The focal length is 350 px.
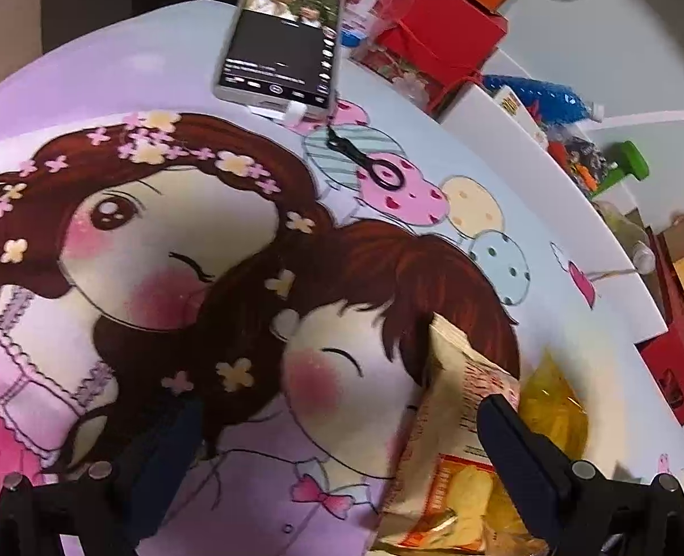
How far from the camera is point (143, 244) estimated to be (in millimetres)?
119

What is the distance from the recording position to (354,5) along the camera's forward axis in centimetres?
33.1

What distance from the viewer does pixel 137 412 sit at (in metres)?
0.101

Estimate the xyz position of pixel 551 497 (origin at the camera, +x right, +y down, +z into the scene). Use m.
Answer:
(0.049, 0.049, 0.058)

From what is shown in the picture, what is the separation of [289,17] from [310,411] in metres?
0.245

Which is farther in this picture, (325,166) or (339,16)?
(339,16)

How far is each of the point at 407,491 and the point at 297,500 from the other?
43 mm

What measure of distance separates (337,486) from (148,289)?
0.343 ft

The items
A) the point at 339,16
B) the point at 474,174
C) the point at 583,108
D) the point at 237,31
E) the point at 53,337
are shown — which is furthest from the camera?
the point at 583,108

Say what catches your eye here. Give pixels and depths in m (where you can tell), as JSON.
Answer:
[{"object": "small black ring", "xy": [386, 175]}, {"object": "cream packet", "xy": [448, 421], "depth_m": 0.123}, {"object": "phone", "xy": [283, 36], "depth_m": 0.190}, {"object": "yellow packet", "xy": [551, 410], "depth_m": 0.142}]

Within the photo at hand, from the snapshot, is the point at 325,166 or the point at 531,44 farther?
the point at 531,44

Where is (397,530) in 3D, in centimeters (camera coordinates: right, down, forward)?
(2.1, 9.3, 10.4)

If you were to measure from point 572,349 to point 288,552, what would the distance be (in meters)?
0.248

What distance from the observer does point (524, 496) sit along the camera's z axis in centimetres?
7.0

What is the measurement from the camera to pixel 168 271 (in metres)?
0.121

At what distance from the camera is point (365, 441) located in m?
0.130

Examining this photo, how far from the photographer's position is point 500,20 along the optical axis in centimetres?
35.2

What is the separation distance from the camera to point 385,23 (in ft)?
1.117
